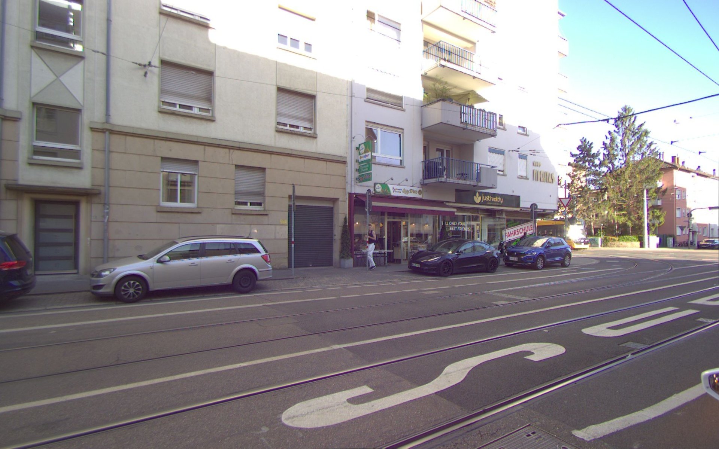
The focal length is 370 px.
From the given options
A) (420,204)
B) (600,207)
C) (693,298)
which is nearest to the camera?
(693,298)

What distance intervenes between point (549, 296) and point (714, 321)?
290 cm

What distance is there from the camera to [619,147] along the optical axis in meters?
54.4

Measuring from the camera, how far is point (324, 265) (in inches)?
634

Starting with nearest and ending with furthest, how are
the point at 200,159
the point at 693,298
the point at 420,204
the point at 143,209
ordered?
1. the point at 693,298
2. the point at 143,209
3. the point at 200,159
4. the point at 420,204

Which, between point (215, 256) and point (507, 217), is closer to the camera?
point (215, 256)

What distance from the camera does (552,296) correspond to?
8.61 m

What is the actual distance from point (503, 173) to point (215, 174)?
676 inches

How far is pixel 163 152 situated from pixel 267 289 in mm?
6290

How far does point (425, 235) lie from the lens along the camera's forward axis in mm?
20645

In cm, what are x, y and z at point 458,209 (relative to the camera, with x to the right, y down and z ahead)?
(572, -100, 2182)

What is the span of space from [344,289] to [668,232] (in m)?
66.6

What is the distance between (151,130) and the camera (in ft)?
40.4

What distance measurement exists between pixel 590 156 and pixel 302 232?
193ft

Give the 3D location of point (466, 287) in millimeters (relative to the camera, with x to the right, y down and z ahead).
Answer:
(2876, 1608, 10186)

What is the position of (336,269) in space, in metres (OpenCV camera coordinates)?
(-1.03, 1.60, 14.64)

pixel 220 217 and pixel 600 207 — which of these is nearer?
pixel 220 217

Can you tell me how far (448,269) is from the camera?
14779 mm

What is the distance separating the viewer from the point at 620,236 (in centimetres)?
5366

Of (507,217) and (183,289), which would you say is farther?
(507,217)

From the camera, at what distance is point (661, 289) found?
9911mm

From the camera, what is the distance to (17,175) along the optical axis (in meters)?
10.6

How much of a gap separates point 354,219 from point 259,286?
762 centimetres
